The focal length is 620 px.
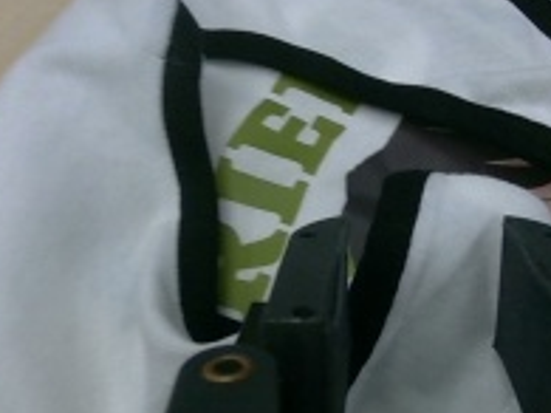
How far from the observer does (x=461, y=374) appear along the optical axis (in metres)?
0.094

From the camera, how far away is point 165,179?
14.6 centimetres

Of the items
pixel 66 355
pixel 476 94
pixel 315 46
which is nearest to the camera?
pixel 66 355

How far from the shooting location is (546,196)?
0.131m

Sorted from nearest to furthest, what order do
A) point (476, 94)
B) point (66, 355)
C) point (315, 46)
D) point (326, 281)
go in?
point (326, 281)
point (66, 355)
point (476, 94)
point (315, 46)

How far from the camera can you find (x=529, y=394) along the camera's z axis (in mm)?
79

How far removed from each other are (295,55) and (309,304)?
0.101 meters

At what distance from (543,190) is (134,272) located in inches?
3.58

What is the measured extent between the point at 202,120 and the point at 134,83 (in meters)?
0.027

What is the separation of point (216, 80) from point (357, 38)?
1.54 inches

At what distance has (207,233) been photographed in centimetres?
13.1

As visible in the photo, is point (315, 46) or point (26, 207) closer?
point (26, 207)

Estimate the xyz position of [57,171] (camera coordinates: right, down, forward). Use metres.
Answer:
(-0.047, -0.008, 0.145)

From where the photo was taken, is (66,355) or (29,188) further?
(29,188)

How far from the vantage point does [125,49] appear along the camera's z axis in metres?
0.171

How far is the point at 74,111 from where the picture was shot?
0.157 metres

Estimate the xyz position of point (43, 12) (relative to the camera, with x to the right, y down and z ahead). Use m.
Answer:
(-0.068, -0.058, 0.200)

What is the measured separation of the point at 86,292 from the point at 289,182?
50 millimetres

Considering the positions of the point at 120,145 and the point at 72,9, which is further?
the point at 72,9

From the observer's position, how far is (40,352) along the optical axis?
0.121 meters

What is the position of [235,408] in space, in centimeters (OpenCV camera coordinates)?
(-0.4, 2.0, 6.2)

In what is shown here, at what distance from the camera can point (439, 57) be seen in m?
0.156

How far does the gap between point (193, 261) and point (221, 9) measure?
0.088 metres
